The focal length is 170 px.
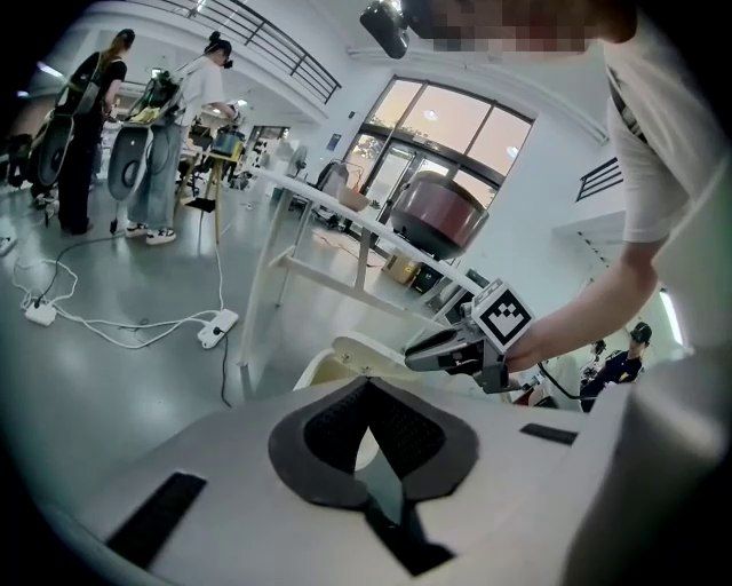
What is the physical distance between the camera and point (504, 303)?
0.588ft

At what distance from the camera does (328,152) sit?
350.3cm

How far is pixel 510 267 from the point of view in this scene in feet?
8.408

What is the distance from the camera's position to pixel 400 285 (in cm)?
287.3

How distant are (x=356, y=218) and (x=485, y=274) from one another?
3.214 m

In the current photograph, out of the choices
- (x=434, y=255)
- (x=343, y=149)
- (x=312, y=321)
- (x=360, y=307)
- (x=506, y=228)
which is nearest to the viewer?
(x=434, y=255)

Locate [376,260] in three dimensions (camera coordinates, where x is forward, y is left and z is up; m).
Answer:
(3.404, -0.149, 0.683)

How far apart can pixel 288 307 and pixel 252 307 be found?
58.0 cm

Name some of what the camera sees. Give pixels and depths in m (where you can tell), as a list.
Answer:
- bench [333, 204]: 0.342 m
- pale lid [355, 350]
- power strip [215, 331]: 0.625 m

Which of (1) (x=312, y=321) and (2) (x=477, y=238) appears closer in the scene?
(1) (x=312, y=321)

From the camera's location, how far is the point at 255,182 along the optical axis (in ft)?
13.251

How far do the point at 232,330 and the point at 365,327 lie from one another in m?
0.907

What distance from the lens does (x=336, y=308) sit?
4.510 feet

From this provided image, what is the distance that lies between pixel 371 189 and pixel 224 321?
3.905 meters

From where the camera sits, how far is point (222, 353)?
61.2 cm

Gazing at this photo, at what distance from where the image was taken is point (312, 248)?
229.0 centimetres

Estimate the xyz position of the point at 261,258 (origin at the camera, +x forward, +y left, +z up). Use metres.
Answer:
(0.479, 0.334, 0.113)

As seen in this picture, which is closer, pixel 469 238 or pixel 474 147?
pixel 469 238
